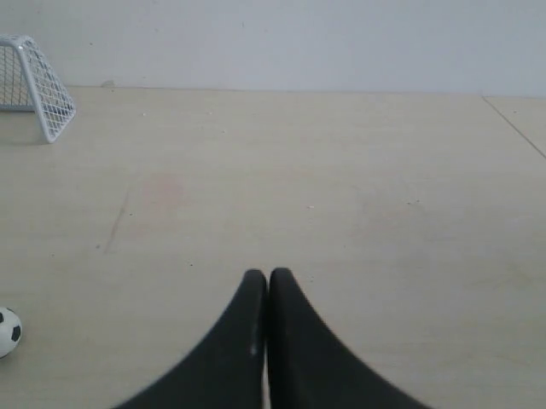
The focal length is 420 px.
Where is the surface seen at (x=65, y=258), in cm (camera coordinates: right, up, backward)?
(-18.0, -6.2, -37.0)

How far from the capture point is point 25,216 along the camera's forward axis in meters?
0.413

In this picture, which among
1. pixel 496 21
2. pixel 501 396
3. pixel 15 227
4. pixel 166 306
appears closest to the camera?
pixel 501 396

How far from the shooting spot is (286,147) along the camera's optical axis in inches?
21.24

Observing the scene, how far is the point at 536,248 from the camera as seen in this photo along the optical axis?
40.0 centimetres

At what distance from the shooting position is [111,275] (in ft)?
1.167

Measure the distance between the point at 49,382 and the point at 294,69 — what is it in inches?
20.74

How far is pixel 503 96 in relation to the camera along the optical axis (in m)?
0.696

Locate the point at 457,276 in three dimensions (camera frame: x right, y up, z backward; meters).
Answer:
(0.161, -0.077, -0.367)

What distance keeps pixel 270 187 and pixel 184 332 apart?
19.9 cm

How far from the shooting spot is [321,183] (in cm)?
47.7

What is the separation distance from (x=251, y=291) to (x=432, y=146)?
20.05 inches

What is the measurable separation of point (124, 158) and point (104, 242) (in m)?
0.146

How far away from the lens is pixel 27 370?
286 mm

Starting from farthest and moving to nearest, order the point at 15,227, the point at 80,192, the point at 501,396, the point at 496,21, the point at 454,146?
the point at 496,21, the point at 454,146, the point at 80,192, the point at 15,227, the point at 501,396

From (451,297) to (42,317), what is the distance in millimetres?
322

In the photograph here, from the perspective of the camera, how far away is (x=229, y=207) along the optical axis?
0.435 metres

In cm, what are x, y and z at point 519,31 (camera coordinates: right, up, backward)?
(36.9, 23.4, -63.3)

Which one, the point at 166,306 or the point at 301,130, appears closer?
the point at 166,306

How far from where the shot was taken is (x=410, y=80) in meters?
0.677

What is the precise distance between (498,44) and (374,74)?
0.188 meters

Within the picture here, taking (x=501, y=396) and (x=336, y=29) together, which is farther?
(x=336, y=29)

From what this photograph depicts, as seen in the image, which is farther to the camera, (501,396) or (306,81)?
(306,81)
